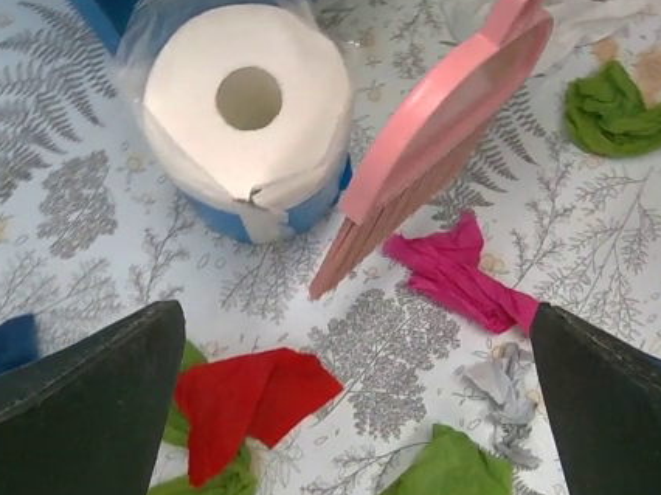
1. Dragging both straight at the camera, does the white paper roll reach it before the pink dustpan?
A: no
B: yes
A
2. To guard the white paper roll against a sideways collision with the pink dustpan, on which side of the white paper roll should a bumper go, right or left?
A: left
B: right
B
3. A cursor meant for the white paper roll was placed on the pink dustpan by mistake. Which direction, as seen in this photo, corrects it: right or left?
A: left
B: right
A
